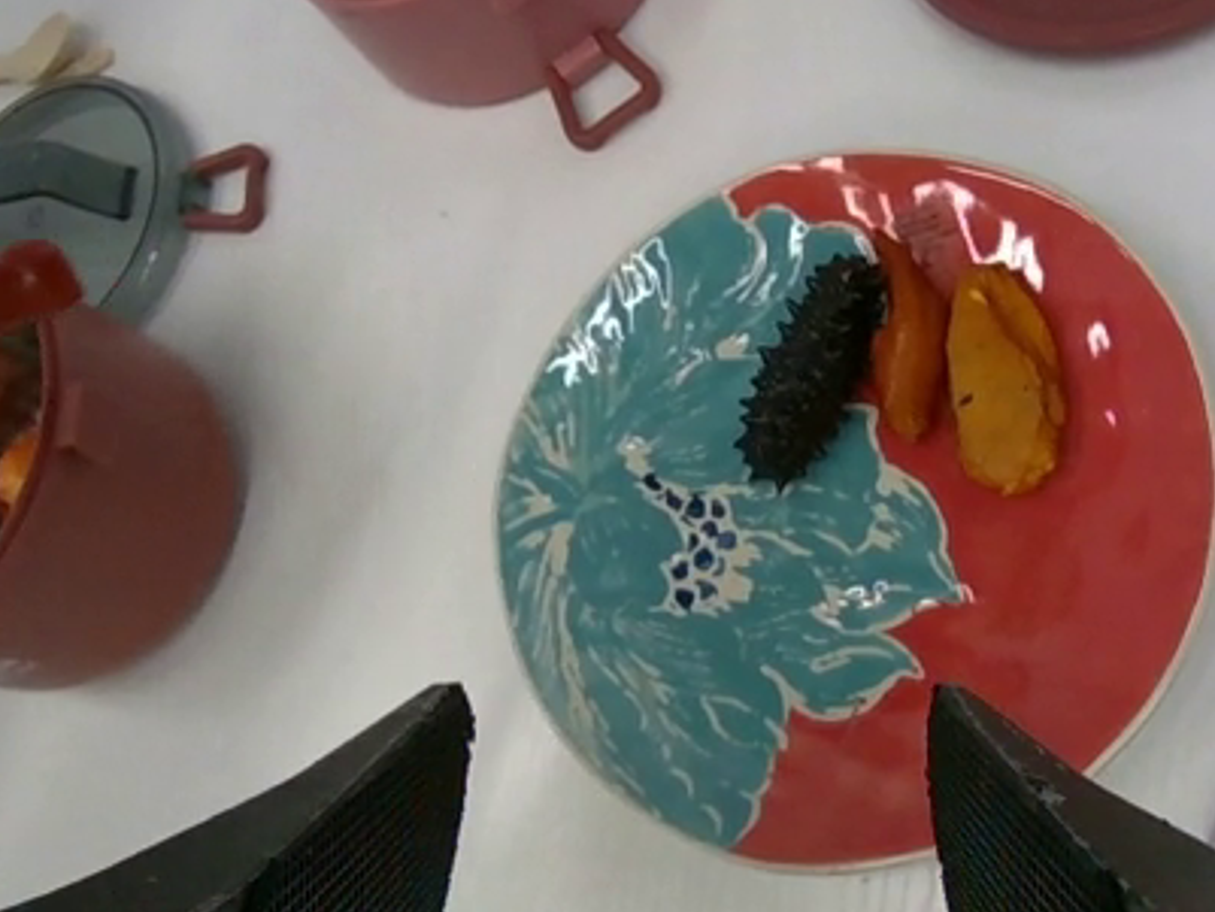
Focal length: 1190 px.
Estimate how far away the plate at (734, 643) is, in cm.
33.8
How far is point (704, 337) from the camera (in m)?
0.382
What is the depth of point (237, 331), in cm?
47.2
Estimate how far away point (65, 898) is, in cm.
8.2
